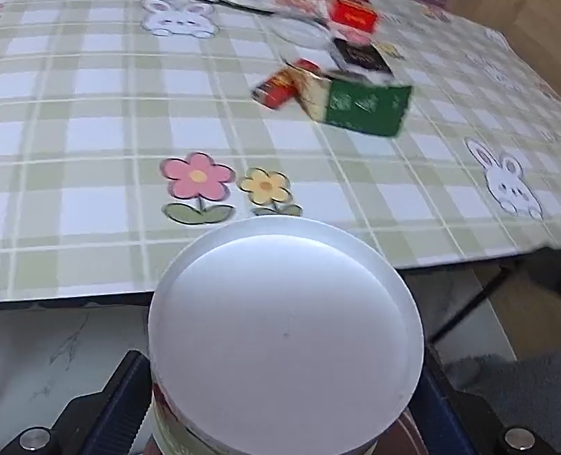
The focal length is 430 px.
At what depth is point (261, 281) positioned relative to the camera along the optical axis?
0.110 metres

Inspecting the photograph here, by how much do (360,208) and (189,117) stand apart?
0.415 feet

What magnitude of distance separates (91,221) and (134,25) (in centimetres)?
23.2

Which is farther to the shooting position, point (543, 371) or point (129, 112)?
point (543, 371)

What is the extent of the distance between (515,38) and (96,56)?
90.6cm

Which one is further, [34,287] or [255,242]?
[34,287]

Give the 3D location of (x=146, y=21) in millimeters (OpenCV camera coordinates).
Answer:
(-124, -193, 349)

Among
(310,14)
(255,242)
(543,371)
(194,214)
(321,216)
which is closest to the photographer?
(255,242)

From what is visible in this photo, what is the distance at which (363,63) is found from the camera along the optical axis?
1.218 feet

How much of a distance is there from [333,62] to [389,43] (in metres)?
0.143

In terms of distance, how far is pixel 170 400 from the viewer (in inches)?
3.40

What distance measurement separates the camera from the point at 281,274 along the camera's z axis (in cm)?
11.2

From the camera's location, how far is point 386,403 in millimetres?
94

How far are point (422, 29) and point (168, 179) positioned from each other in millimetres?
531

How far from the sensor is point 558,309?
2.509 feet

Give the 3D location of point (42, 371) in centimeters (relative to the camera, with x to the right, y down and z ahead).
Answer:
(-37.9, 22.8, 57.2)

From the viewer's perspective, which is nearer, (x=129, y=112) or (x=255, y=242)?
(x=255, y=242)

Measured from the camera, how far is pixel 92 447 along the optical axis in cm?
7.1

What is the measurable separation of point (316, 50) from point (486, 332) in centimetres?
77.4

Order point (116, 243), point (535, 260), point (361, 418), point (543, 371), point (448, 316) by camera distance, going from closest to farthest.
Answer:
1. point (361, 418)
2. point (535, 260)
3. point (116, 243)
4. point (543, 371)
5. point (448, 316)

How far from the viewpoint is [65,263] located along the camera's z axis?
181mm

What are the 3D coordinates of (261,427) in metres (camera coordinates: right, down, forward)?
(-0.004, 0.044, 0.086)

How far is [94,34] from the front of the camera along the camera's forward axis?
1.029 ft
